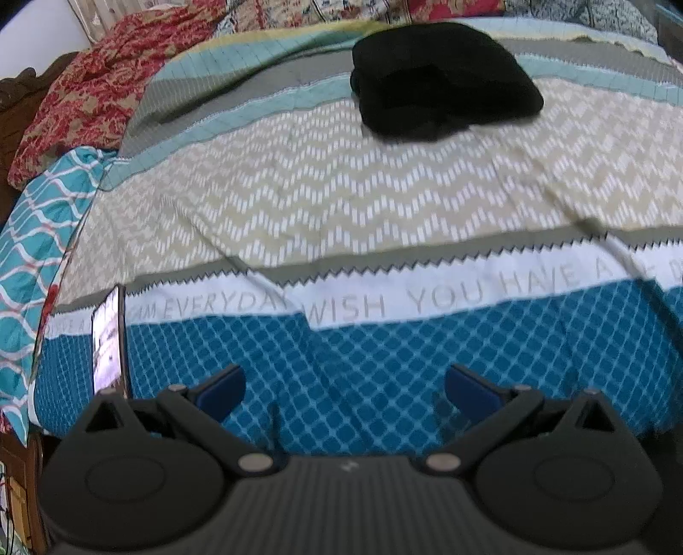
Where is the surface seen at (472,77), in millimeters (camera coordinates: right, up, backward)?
(132, 234, -265)

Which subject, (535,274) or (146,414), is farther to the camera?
(535,274)

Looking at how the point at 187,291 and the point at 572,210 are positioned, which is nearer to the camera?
the point at 572,210

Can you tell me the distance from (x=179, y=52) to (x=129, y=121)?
0.815 feet

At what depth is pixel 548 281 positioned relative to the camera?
0.200 meters

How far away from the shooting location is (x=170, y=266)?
0.987ft

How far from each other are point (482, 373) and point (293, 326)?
13.6 centimetres

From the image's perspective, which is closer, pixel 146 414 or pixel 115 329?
pixel 146 414

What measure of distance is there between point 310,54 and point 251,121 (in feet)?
0.702

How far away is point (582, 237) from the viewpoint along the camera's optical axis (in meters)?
0.206

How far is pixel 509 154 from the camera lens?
0.264m

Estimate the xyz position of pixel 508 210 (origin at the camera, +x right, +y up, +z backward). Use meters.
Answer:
(0.132, 0.071, -0.238)

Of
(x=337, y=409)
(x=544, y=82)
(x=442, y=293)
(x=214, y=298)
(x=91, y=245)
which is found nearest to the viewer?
(x=337, y=409)

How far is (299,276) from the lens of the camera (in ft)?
0.841

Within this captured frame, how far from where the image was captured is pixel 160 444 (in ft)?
0.194

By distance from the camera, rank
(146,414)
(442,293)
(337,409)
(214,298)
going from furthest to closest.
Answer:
(214,298)
(442,293)
(337,409)
(146,414)

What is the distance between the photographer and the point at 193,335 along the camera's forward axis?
0.252 meters

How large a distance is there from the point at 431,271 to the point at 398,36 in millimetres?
333

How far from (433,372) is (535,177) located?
20.1cm

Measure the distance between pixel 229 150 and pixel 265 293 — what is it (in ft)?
0.851

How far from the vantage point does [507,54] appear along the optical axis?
26.9 cm

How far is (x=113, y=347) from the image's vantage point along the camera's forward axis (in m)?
0.270

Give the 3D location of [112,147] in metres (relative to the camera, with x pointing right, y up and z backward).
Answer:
(-0.581, 0.360, -0.555)
